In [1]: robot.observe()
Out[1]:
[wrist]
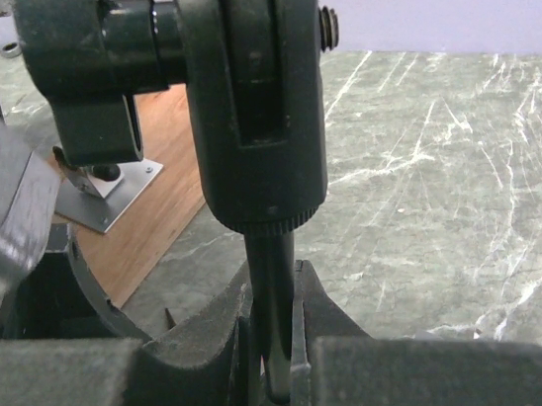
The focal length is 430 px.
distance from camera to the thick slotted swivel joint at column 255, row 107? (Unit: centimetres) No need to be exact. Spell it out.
Eight centimetres.

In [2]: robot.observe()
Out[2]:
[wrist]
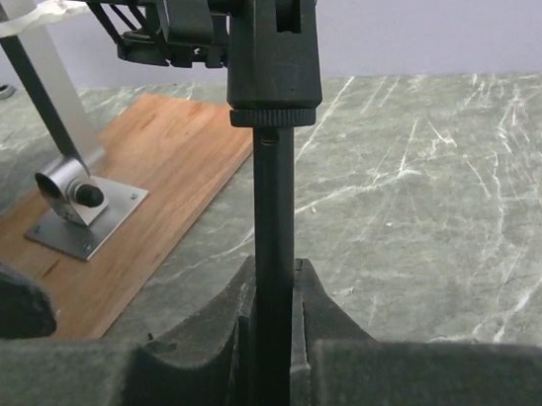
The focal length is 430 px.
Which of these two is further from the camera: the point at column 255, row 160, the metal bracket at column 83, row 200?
The metal bracket at column 83, row 200.

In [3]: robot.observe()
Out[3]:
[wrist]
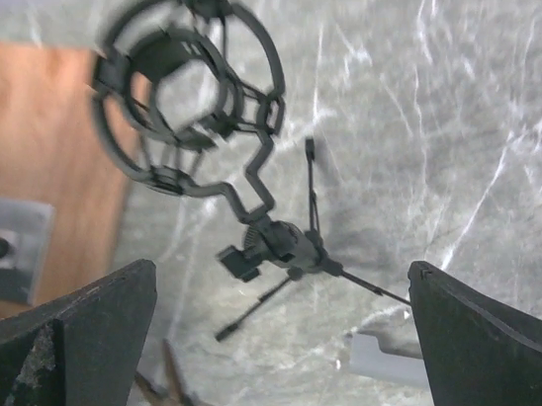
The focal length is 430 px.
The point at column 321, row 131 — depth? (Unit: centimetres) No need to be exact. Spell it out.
Forty-one centimetres.

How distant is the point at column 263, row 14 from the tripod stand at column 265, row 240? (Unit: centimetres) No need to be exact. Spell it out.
Thirty-one centimetres.

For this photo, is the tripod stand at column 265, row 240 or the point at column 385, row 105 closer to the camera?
The tripod stand at column 265, row 240.

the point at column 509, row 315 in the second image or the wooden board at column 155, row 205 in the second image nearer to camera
The point at column 509, row 315 in the second image.

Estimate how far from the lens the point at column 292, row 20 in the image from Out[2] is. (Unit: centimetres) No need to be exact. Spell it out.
Ten centimetres.

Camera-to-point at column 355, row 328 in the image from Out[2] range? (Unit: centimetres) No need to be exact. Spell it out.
Eight centimetres.

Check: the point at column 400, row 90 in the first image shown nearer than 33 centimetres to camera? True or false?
False.

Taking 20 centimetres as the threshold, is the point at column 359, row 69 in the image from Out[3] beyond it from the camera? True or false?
True.

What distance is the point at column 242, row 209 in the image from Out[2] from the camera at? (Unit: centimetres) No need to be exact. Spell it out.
Forty-six centimetres.

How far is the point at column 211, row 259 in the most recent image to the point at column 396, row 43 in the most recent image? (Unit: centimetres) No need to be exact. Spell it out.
Twenty-seven centimetres.

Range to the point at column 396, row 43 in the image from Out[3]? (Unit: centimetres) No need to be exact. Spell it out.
Forty centimetres.

